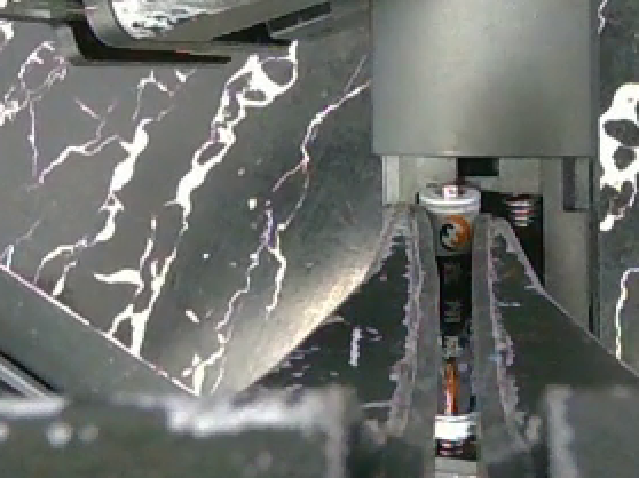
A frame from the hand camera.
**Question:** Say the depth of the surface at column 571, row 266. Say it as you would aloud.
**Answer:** one hundred forty-three millimetres

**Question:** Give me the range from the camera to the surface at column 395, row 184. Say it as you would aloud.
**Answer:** one hundred fifty-two millimetres

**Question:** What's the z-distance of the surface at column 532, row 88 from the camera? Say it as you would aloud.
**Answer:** one hundred thirty-seven millimetres

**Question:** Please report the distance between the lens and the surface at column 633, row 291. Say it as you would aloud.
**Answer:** three hundred forty-four millimetres

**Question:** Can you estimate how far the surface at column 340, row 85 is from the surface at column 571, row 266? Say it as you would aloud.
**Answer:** two hundred sixty-four millimetres

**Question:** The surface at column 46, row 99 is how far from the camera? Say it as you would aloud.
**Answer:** four hundred forty-four millimetres

